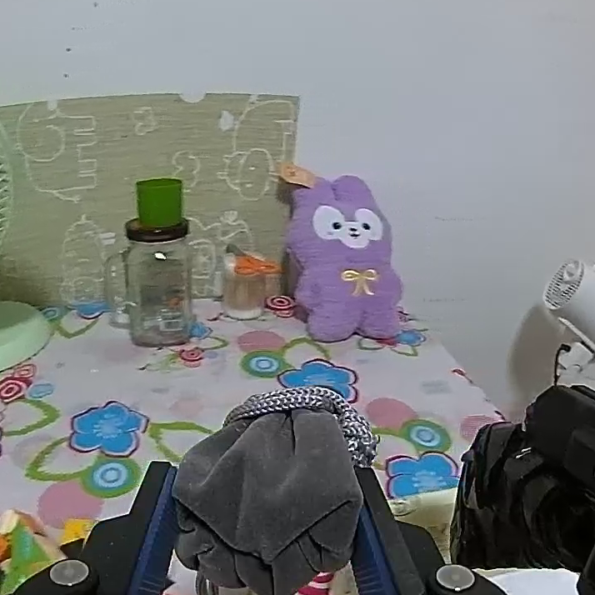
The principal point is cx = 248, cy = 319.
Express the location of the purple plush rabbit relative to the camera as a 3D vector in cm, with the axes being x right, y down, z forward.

[10.9, -6.8, 59.0]

